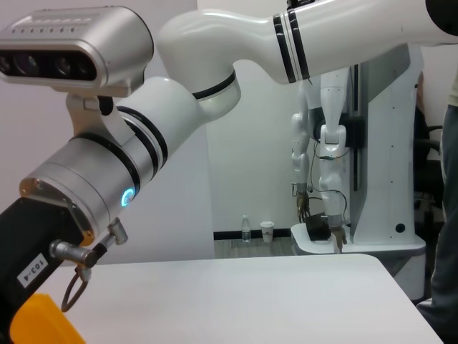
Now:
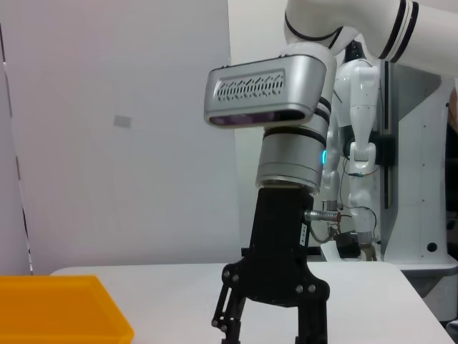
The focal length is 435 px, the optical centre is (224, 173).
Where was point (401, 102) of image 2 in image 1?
[371, 84]
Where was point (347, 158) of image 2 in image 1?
[317, 140]
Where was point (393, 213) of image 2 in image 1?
[363, 195]
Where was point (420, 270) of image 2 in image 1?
[389, 251]
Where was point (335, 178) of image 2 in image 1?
[305, 161]
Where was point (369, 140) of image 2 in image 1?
[339, 123]
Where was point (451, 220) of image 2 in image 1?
[417, 200]
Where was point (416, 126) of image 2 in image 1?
[385, 108]
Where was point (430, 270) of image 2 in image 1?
[398, 251]
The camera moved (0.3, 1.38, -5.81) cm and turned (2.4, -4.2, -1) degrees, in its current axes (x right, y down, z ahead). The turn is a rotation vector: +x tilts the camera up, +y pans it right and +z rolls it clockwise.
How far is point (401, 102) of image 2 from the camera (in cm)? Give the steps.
Match in image 1: (371, 84)
Lens distortion: small
Without the rotation = (371, 84) rotated by (-2.4, 4.2, 1) degrees = (408, 104)
Disparity in x = 408 − 401 = 7 px, too small to triangulate
Depth by eye ≈ 189.8 cm
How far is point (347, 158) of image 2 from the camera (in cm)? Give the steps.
Match in image 1: (317, 140)
Lens distortion: small
Without the rotation = (317, 140) rotated by (-2.4, 4.2, 1) degrees = (351, 160)
Disparity in x = 351 − 347 = 4 px, too small to triangulate
Depth by eye ≈ 195.2 cm
